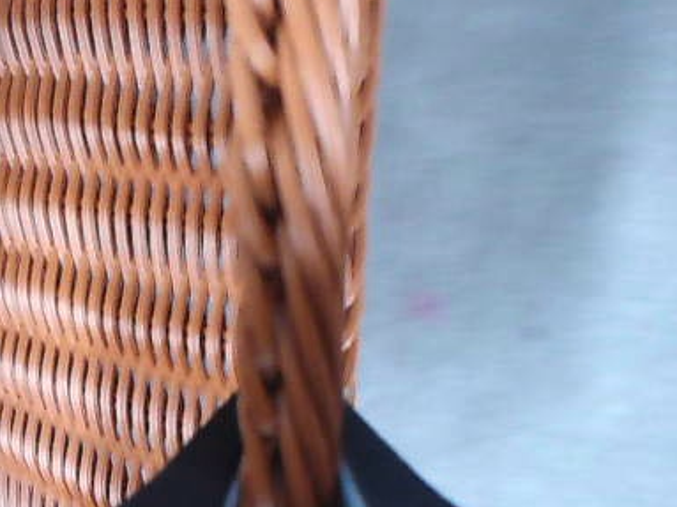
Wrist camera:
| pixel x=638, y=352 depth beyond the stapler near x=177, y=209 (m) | not in frame |
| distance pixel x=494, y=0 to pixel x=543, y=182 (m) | 0.062 |
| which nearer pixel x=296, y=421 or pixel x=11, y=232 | pixel x=296, y=421 |
